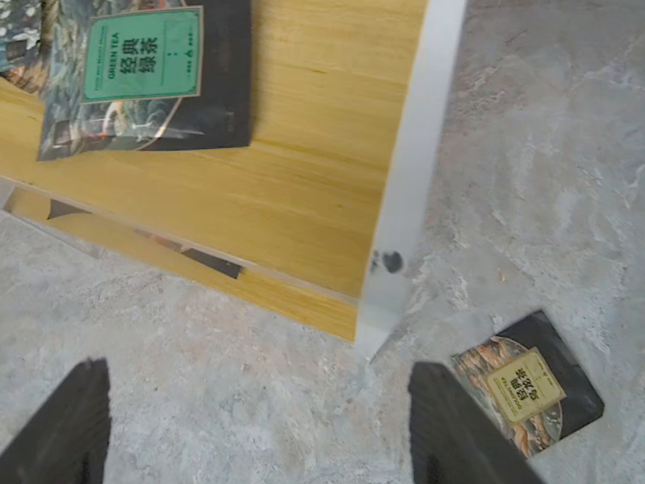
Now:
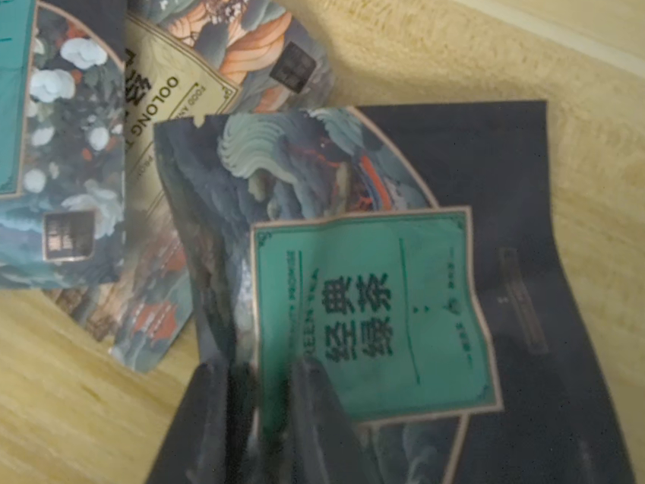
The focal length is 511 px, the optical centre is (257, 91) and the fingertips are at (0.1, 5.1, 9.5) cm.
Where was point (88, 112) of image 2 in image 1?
[26, 3]
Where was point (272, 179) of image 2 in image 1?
[103, 0]
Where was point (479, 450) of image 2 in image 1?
[184, 111]
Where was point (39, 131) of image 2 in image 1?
[4, 13]
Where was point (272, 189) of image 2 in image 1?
[102, 4]
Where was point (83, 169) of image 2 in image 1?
[23, 24]
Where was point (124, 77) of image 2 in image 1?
out of view
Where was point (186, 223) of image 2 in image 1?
[66, 19]
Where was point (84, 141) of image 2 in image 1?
[24, 14]
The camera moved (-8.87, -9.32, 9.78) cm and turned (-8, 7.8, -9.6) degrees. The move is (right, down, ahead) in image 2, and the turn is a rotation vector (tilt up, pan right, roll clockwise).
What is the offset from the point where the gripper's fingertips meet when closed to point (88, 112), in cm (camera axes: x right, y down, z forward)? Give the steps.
Same point in image 1: (26, 3)
Lens distortion: small
Corrected for the turn = (26, 3) rotated by (8, -7.8, 9.6) degrees = (-49, -131)
Disparity in y = -131 - 112 = -243 px
Pixels from centre = -131 - 91 = -222 px
Depth = (focal length * move down - pixels from centre * move ahead) / disparity = (511 * (-9.32) - (-222) * 9.78) / (-243) = (-4762.52 - (-2171.16)) / (-243) = -2591.36 / (-243) = 10.7 cm
Right of the camera = (x - centre x) * depth / focal length = (88 - 257) * 10.7 / 511 = -3.5 cm
Down from the camera = (y - centre y) * depth / focal length = (112 - 91) * 10.7 / 511 = 0.4 cm
From the fingertips = (right, down, depth) - fingertips = (-3.5, 0.4, 10.7) - (0.1, 5.1, 9.5) = (-3.6, -4.7, 1.2) cm
Would the fingertips close on that exact spot? no
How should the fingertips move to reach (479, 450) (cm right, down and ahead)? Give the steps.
Same point in image 1: (184, 111)
Lens distortion: small
Corrected for the turn = (184, 111) rotated by (8, -7.8, 9.6) degrees = (114, 20)
Disparity in y = 20 - 450 = -430 px
Pixels from centre = 20 - 91 = -71 px
Depth = (focal length * move down - pixels from centre * move ahead) / disparity = (511 * (-9.32) - (-71) * 9.78) / (-430) = (-4762.52 - (-694.38)) / (-430) = -4068.14 / (-430) = 9.5 cm
Right of the camera ≈ 4.2 cm
Down from the camera ≈ 6.2 cm
From the fingertips = (right, down, depth) - fingertips = (4.2, 6.2, 9.5) - (0.1, 5.1, 9.5) = (4.1, 1.1, 0.0) cm
Would the fingertips close on that exact spot? maybe
